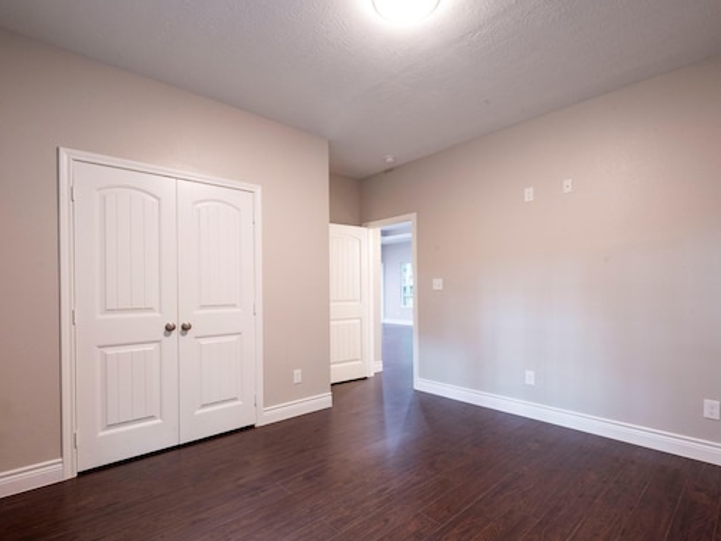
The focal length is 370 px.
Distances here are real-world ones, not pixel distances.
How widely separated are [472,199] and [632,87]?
156 cm

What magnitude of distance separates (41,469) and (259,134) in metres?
2.84

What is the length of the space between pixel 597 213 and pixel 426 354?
227 centimetres

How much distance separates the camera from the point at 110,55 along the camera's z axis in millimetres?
2437

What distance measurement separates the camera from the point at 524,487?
2.30 m

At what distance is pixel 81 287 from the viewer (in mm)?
2445

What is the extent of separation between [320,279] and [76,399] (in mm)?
2099

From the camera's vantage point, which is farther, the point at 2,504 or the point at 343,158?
the point at 343,158

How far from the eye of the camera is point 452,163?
13.5 ft

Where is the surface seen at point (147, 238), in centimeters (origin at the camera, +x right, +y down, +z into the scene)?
(-155, -24, 271)

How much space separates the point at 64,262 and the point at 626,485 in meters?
3.74

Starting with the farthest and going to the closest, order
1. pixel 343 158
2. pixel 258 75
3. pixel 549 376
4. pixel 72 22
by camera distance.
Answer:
1. pixel 343 158
2. pixel 549 376
3. pixel 258 75
4. pixel 72 22

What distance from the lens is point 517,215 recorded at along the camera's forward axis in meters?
3.56

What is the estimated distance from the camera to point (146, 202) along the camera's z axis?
271 cm

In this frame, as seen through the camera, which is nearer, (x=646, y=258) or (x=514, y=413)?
(x=646, y=258)

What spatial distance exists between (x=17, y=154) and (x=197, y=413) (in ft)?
6.94

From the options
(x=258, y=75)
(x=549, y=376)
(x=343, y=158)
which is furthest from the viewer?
(x=343, y=158)

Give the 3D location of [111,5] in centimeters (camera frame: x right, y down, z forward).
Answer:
(-136, -145, 200)

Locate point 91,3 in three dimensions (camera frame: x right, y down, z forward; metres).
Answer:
(-1.46, -1.45, 1.98)

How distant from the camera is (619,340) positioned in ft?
9.70

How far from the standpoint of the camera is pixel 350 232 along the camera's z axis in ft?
16.0

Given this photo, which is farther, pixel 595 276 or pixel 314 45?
pixel 595 276

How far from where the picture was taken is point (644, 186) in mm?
2813
